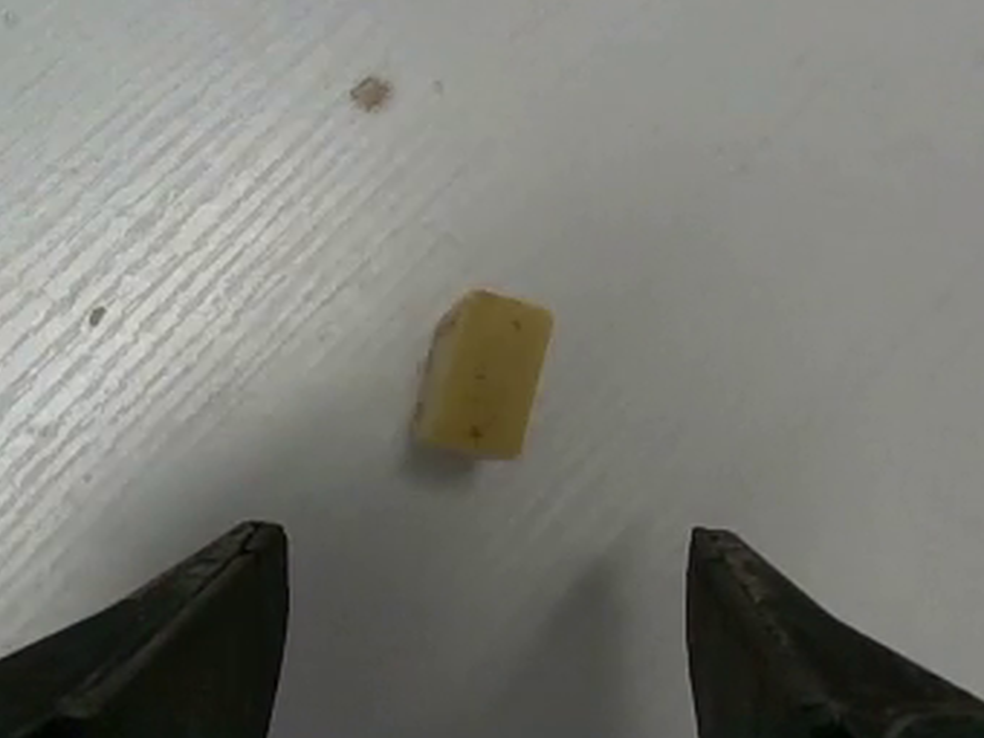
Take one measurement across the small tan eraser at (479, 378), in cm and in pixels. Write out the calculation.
Real size ≈ 2.4 cm
Opposite edges: (459, 456), (501, 296)
Size in the image = √((501 − 459)² + (456 − 296)²) = 165 px
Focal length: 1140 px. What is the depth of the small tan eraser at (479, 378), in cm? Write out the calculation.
Depth = focal length × real size ÷ size in the image = 1140 × 2.4 ÷ 165 = 16.6 cm
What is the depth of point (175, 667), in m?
0.104
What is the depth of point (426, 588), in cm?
18.4
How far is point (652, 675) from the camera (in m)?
0.194
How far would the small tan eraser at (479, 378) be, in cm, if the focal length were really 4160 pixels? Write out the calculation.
Depth = focal length × real size ÷ size in the image = 4160 × 2.4 ÷ 165 = 60.5 cm
